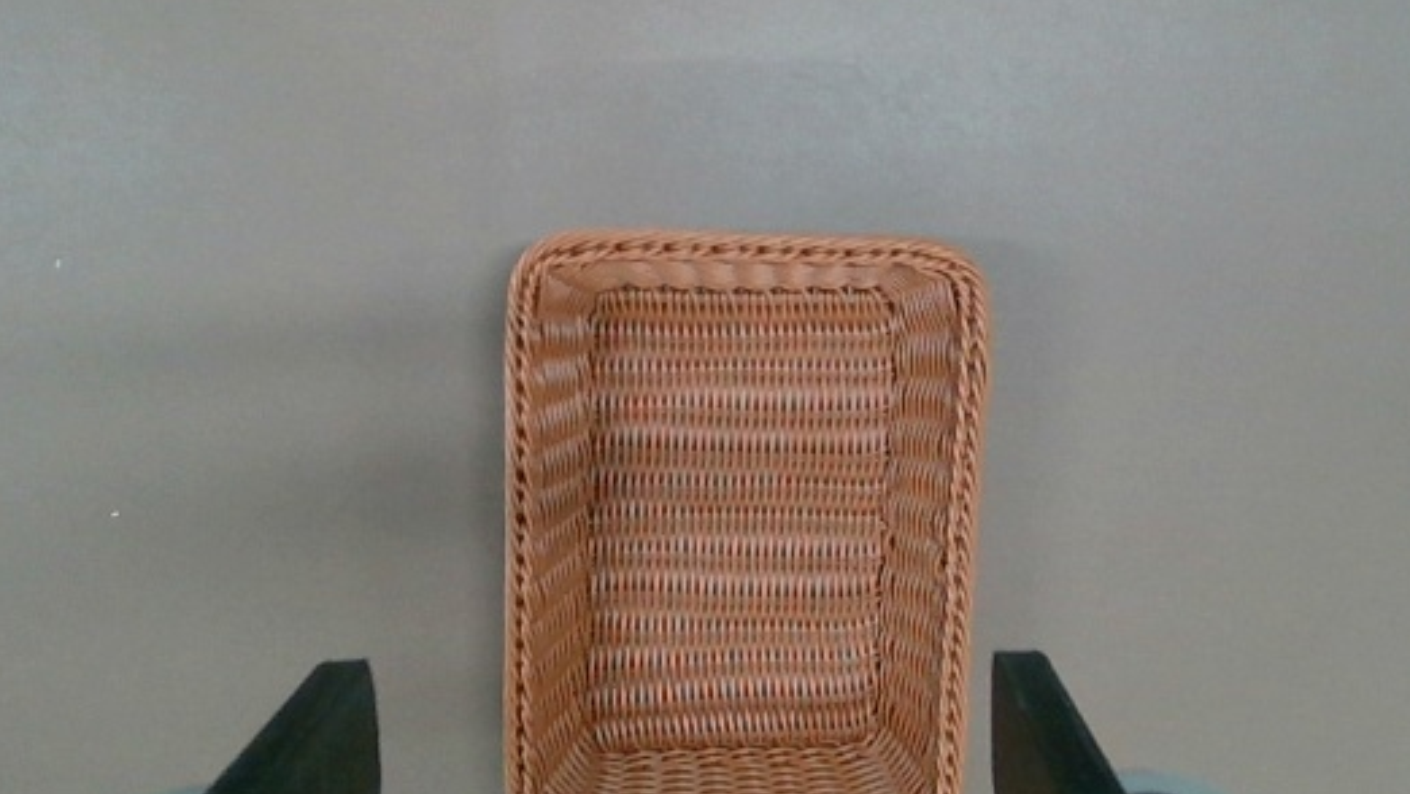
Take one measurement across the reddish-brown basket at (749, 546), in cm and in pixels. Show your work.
Actual size ≈ 24.0 cm
Edge pixels: (509, 545), (974, 550)
Apparent size = √((974 − 509)² + (550 − 545)²) = 465 px
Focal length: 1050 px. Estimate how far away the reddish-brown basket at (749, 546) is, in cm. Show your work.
Depth = focal length × actual size ÷ apparent size = 1050 × 24.0 ÷ 465 = 54.2 cm
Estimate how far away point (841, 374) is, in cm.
58.9
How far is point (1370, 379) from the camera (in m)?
0.60
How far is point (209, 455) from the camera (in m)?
0.59
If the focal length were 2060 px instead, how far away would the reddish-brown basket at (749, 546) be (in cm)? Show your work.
Depth = focal length × actual size ÷ apparent size = 2060 × 24.0 ÷ 465 = 106.3 cm
